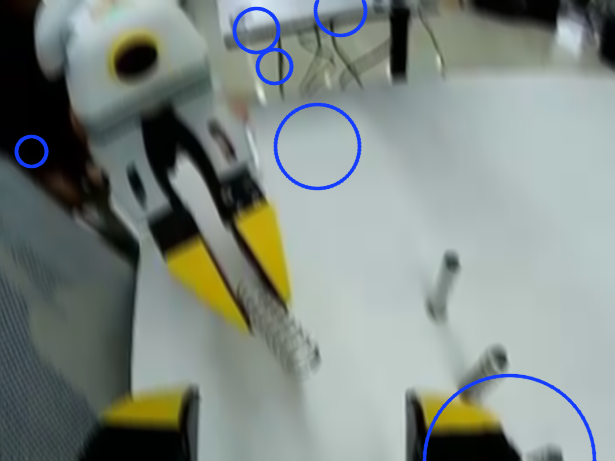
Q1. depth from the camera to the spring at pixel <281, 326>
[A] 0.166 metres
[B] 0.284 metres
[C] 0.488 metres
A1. A

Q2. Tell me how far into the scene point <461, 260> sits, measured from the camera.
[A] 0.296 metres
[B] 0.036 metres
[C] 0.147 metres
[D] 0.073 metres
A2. A

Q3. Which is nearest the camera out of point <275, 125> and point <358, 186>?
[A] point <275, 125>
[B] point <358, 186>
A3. B

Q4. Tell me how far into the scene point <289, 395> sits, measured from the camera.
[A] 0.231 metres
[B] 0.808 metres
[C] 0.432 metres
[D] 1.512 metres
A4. A

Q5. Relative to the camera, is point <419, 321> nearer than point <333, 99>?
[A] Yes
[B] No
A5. A

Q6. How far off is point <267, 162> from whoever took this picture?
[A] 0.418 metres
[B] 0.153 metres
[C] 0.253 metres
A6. A

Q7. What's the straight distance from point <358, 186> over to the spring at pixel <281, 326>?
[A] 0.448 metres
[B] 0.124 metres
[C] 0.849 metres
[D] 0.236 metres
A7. D

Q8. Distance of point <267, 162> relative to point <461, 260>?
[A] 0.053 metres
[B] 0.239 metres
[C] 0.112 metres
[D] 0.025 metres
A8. B

